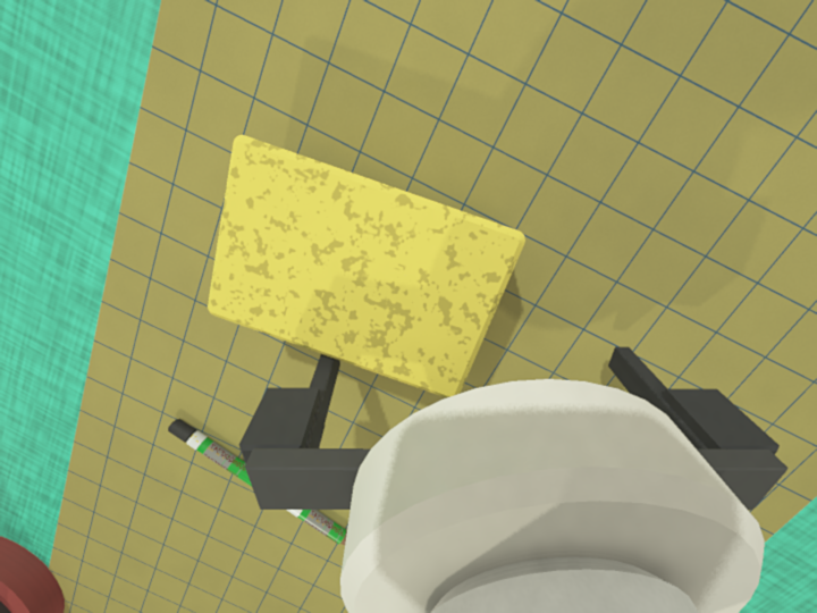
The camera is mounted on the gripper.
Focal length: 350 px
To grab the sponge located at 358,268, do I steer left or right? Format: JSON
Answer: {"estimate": "left"}
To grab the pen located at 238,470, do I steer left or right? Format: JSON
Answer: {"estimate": "left"}
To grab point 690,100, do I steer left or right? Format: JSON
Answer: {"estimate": "right"}
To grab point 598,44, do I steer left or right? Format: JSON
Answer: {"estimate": "right"}
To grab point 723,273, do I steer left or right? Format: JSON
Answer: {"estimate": "right"}
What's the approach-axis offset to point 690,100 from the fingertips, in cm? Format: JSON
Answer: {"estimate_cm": 3.2}
